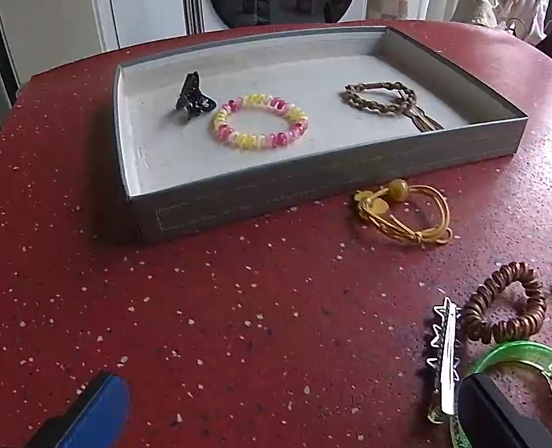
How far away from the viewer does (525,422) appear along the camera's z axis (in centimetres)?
6.8

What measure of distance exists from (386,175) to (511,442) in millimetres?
162

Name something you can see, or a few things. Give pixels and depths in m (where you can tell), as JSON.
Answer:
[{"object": "grey tray", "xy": [327, 182], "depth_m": 0.196}, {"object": "green bangle", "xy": [532, 400]}, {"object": "silver hair clip", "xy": [445, 362], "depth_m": 0.134}, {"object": "brown braided bracelet", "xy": [381, 97]}, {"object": "pink-yellow bead bracelet", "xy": [260, 129]}, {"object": "yellow cord bracelet", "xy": [407, 213]}]

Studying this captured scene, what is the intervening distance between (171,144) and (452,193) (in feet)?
0.568

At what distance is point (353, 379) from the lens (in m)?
0.135

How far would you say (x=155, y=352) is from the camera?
14.5 cm

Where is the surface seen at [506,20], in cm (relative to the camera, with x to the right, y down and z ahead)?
(57.5, -53.7, 79.1)

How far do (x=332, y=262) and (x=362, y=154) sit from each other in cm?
5.7

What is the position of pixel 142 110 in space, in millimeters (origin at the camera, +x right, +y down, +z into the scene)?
(-102, -88, 284)

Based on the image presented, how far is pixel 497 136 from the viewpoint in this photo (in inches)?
8.68

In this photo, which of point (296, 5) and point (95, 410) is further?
point (296, 5)

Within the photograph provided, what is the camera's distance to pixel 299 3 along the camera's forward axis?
117.1 centimetres

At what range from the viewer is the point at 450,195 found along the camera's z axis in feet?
0.685

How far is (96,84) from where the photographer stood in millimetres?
345

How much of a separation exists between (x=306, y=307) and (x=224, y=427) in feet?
0.193

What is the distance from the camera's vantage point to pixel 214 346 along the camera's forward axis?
0.483 ft

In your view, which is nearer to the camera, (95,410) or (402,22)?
(95,410)

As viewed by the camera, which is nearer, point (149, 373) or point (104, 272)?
point (149, 373)
